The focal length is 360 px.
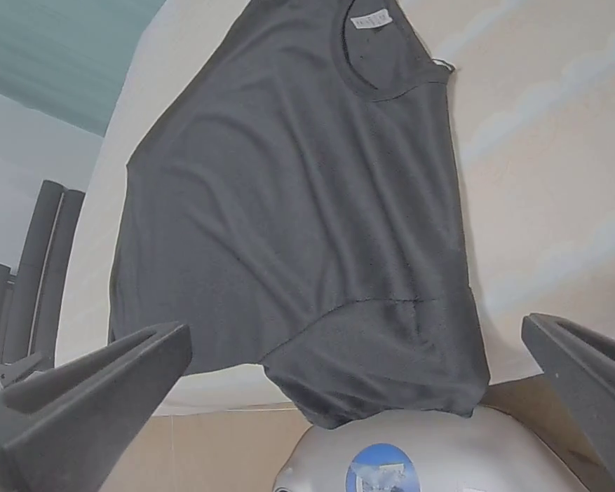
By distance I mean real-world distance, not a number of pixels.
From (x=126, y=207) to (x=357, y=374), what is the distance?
56.8 centimetres

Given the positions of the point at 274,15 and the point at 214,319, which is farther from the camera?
the point at 274,15

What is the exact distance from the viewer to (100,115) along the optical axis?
2316 millimetres

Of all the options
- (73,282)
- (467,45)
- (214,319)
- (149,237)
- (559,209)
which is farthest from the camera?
(73,282)

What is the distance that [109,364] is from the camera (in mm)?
78

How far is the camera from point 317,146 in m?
0.274

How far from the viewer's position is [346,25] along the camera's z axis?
28.4 centimetres

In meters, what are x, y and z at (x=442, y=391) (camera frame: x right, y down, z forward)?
(0.078, 0.090, 0.210)

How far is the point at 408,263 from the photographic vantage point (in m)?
0.199

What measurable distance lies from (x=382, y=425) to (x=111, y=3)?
2155mm

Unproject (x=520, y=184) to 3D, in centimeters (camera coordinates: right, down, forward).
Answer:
(10.4, -2.6, 15.7)

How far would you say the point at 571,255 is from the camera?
14.2cm

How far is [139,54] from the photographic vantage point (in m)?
1.250

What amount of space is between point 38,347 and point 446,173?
255.3 cm

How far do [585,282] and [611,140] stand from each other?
6.7cm

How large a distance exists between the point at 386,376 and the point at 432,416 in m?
0.183

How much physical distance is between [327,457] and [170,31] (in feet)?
3.570

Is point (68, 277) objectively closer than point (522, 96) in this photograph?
No

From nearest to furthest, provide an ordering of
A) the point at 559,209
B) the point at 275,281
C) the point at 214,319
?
the point at 559,209 < the point at 275,281 < the point at 214,319

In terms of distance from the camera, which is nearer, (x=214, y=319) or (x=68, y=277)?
(x=214, y=319)

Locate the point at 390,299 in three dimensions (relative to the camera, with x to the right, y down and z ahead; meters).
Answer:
(0.045, 0.031, 0.203)

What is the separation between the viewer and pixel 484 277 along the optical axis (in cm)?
17.1

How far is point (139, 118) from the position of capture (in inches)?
31.98
